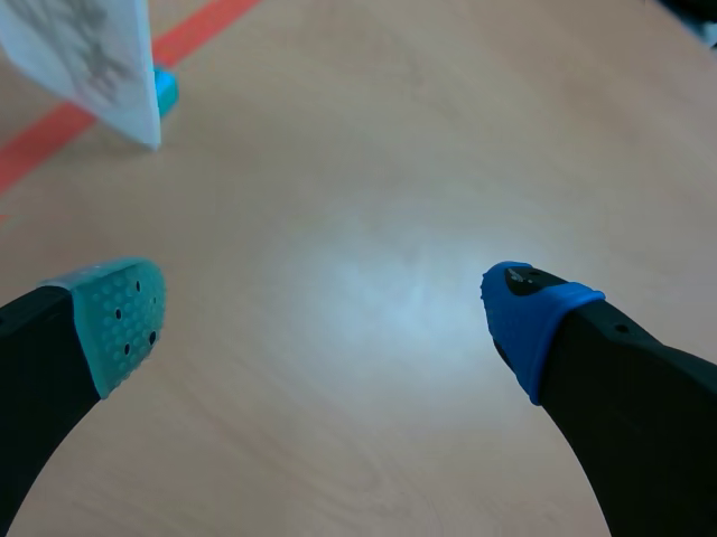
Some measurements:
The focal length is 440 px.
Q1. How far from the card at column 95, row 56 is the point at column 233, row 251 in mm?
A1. 111

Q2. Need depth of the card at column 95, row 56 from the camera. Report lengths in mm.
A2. 200

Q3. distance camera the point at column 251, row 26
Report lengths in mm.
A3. 288

